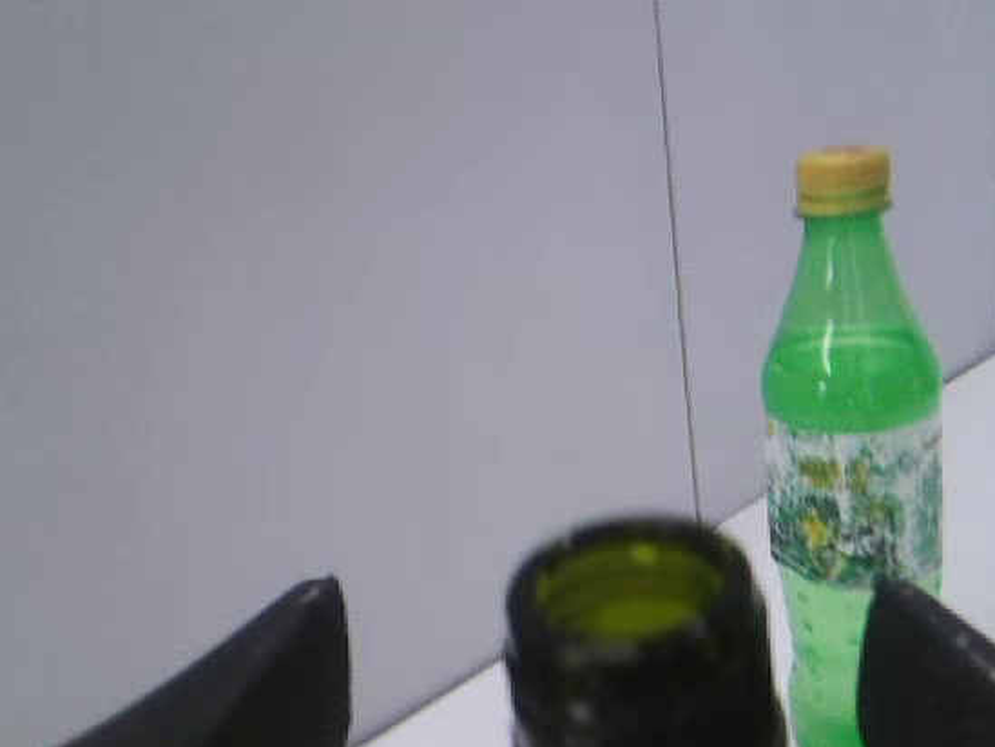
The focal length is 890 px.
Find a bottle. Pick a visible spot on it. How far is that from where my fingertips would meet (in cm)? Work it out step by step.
Where the fingertips would meet: at (601, 650), depth: about 12.0 cm
Bottle: at (852, 379), depth: about 30.2 cm
Ahead = object depth - fingertip depth = 30.2 - 12.0 = 18.2 cm
Right of the fingertips: about 8.9 cm
Down from the fingertips: about -4.2 cm
Total distance = sqrt(ahead^2 + right^2 + down^2) = sqrt(18.2^2 + 8.9^2 + (-4.2)^2) = 20.7 cm
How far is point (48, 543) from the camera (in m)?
0.327
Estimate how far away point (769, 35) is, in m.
0.520
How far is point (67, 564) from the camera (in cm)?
33.3
